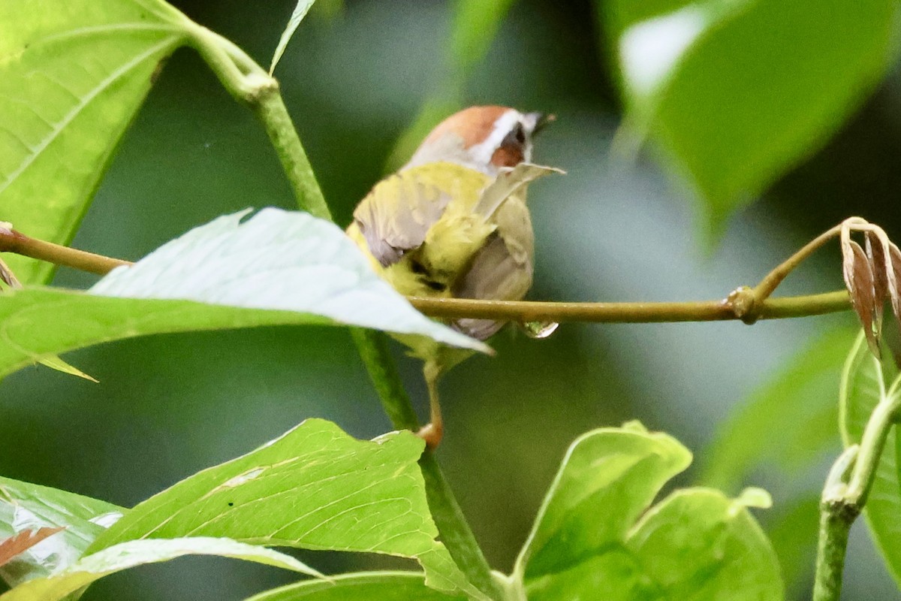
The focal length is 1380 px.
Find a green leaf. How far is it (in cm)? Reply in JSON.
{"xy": [598, 487], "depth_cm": 32.8}
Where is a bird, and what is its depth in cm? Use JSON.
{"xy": [456, 227], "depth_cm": 38.0}
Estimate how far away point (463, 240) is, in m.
0.379
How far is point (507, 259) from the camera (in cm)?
39.8
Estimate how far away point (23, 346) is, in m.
0.223
